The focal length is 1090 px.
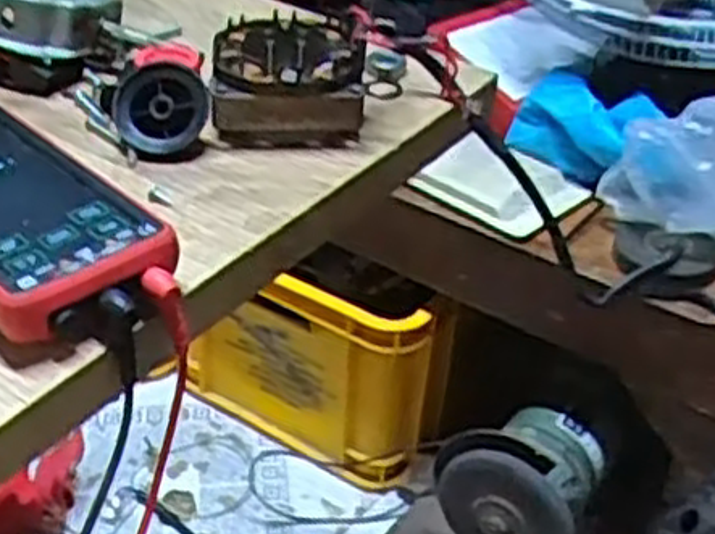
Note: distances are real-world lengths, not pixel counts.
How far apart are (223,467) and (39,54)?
0.86 metres

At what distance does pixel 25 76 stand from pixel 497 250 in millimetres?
648

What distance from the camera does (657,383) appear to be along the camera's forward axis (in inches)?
40.74

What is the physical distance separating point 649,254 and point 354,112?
1.998 ft

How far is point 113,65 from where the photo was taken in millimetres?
572

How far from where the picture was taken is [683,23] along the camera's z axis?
1.05m

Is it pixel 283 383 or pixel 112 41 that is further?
pixel 283 383

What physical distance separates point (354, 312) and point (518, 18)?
0.40m

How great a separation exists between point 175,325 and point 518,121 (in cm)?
80.7

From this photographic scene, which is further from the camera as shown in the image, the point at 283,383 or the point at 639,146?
the point at 283,383

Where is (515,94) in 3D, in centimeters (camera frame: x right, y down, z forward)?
(17.1, -18.7, 119.2)

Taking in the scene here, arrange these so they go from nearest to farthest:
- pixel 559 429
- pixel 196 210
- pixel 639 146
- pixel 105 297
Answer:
1. pixel 105 297
2. pixel 196 210
3. pixel 639 146
4. pixel 559 429

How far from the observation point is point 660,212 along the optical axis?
103.5 cm

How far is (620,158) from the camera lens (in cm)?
103.3

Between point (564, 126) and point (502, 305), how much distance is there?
7.55 inches

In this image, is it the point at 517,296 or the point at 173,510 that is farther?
the point at 173,510

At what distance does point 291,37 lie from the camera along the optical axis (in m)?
0.55

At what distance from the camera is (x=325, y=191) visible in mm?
489

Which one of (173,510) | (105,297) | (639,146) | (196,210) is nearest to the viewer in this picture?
(105,297)

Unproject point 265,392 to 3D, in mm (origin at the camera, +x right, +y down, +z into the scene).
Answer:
(-115, 157, 1359)

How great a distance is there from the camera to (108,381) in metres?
0.40

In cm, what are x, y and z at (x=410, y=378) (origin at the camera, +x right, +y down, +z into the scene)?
(5.9, 12.4, 122.4)

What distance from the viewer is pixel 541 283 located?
1.09 meters
